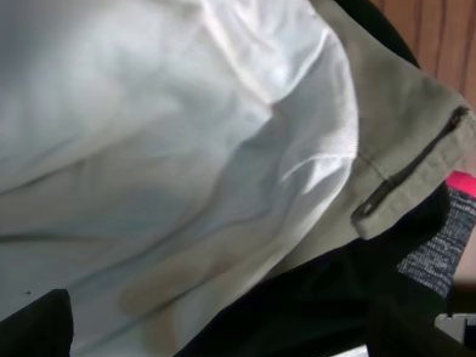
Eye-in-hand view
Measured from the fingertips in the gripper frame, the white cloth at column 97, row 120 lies 4 centimetres left, 4 centimetres up and 4 centimetres forward.
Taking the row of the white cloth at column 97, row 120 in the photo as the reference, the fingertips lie below it.
